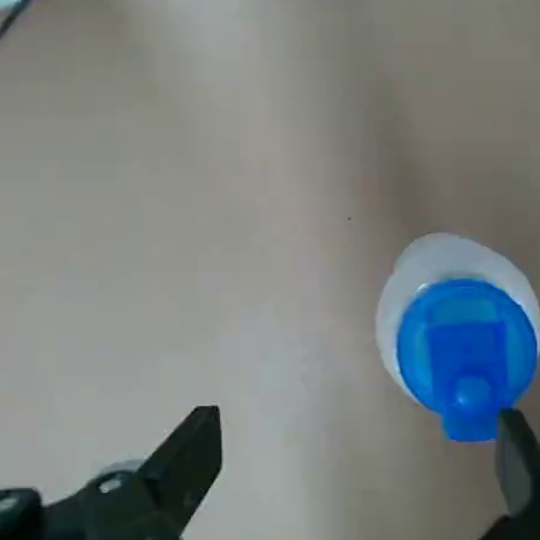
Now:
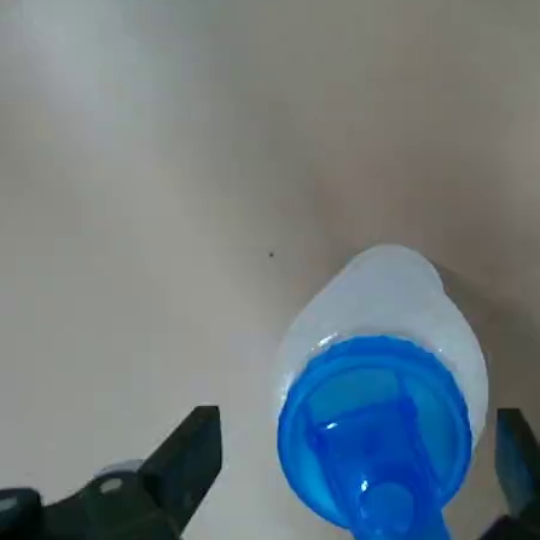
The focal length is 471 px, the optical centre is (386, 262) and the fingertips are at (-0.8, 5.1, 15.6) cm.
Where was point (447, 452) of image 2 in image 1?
[520, 363]
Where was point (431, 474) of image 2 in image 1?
[507, 377]
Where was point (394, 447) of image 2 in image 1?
[484, 353]
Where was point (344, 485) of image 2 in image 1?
[444, 375]
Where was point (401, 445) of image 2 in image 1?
[489, 353]
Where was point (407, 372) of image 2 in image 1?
[503, 306]
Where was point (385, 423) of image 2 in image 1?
[481, 340]
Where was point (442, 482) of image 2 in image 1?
[513, 385]
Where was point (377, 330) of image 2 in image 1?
[479, 279]
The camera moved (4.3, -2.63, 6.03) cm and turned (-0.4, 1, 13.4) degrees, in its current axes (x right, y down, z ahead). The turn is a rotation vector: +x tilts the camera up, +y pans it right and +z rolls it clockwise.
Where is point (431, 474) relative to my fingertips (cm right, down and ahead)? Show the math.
In image 1: (507, 377)
Lens distortion: small
Without the rotation = (507, 377) rotated by (0.4, -1, -13.4) degrees = (521, 343)
Shift in y = 343 - 474 = -131 px
Pixels from centre = 343 - 262 = 81 px
Depth = (focal length × move down - pixels from centre × move ahead) / shift = (471 × (-2.63) - 81 × 6.03) / (-131) = (-1238.73 - 488.43) / (-131) = -1727.16 / (-131) = 13.2 cm
Right of the camera = (x - centre x) × depth / focal length = (431 - 386) × 13.2 / 471 = 1.3 cm
Down from the camera = (y - centre y) × depth / focal length = (474 - 262) × 13.2 / 471 = 5.9 cm
Offset = (right, down, depth) - fingertips = (1.3, 5.9, 13.2) - (-0.8, 5.1, 15.6) = (2.1, 0.8, -2.4) cm
Between the fingers? maybe
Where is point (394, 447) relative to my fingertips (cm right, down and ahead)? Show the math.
In image 1: (484, 353)
Lens distortion: small
Without the rotation = (484, 353) rotated by (0.4, -1, -13.4) degrees = (493, 325)
Shift in y = 325 - 447 = -122 px
Pixels from centre = 325 - 262 = 63 px
Depth = (focal length × move down - pixels from centre × move ahead) / shift = (471 × (-2.63) - 63 × 6.03) / (-122) = (-1238.73 - 379.89) / (-122) = -1618.62 / (-122) = 13.3 cm
Right of the camera = (x - centre x) × depth / focal length = (394 - 386) × 13.3 / 471 = 0.2 cm
Down from the camera = (y - centre y) × depth / focal length = (447 - 262) × 13.3 / 471 = 5.2 cm
Offset = (right, down, depth) - fingertips = (0.2, 5.2, 13.3) - (-0.8, 5.1, 15.6) = (1.0, 0.1, -2.3) cm
Between the fingers? yes
